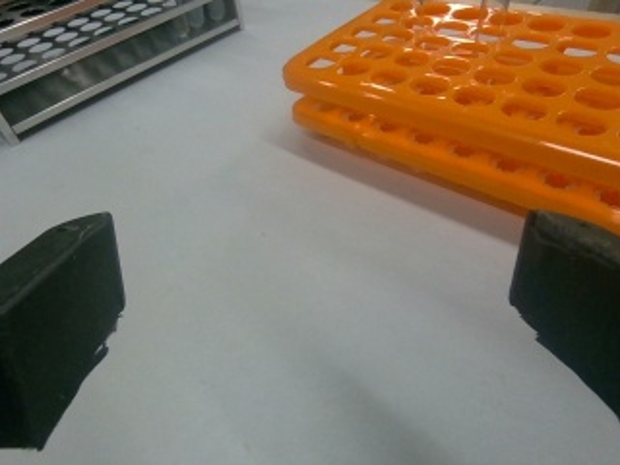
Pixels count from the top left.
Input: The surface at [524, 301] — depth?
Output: about 0.088 metres
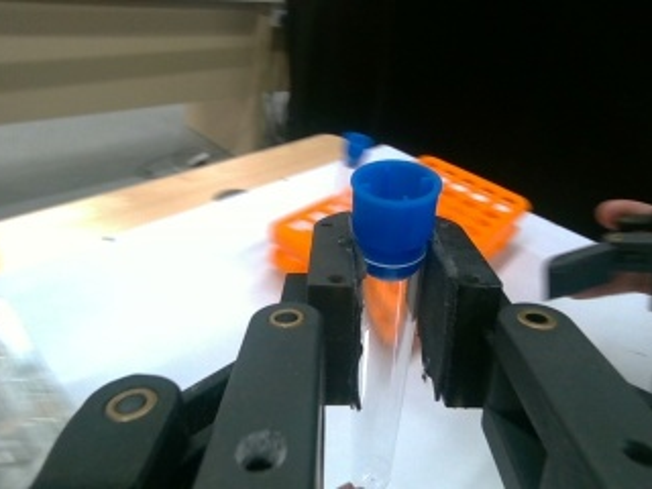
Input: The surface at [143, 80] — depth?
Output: about 1.518 metres
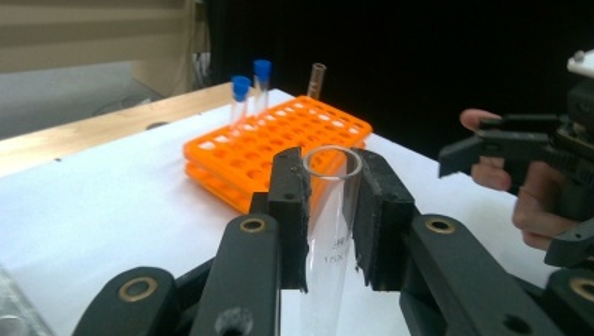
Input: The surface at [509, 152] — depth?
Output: about 0.249 metres
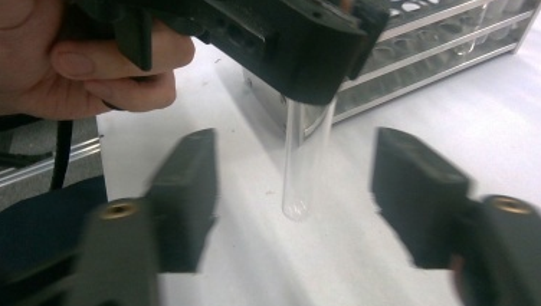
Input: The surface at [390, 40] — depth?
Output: about 0.234 metres
